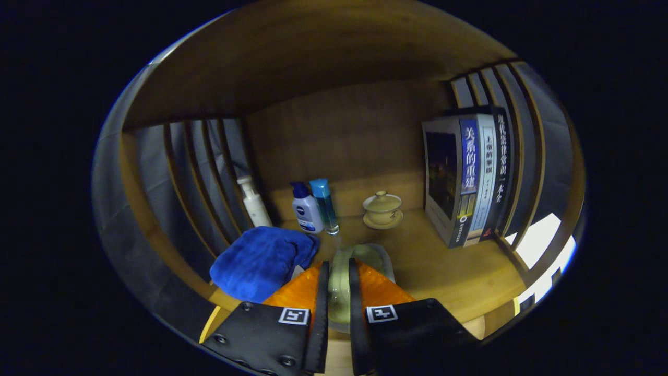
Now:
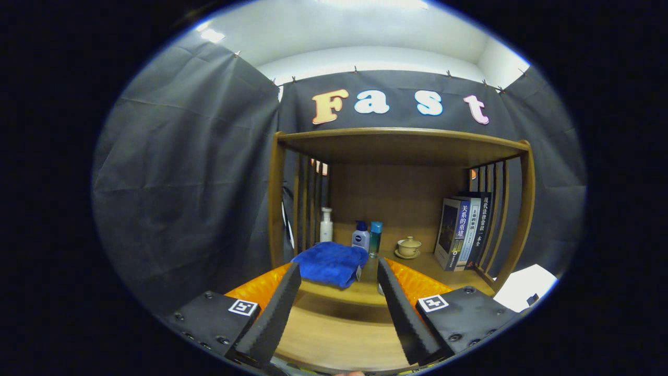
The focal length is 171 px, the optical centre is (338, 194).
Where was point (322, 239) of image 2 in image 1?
[254, 222]
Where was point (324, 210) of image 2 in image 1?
[241, 181]
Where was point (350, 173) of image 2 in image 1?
[268, 117]
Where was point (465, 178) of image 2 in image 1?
[447, 94]
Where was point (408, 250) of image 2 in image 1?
[382, 215]
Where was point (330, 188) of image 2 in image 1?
[249, 146]
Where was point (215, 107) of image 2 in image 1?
out of view
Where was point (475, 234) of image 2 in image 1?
[495, 181]
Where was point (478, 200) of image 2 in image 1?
[489, 119]
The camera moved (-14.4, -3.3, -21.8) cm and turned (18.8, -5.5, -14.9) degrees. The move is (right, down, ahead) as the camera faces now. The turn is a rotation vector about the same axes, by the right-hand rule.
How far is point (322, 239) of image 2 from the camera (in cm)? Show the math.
Match in image 1: (254, 222)
Lens distortion: too large to triangulate
Estimated depth ≈ 58.4 cm
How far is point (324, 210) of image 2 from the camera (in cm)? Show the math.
Match in image 1: (241, 181)
Lens distortion: too large to triangulate
Estimated depth ≈ 58.4 cm
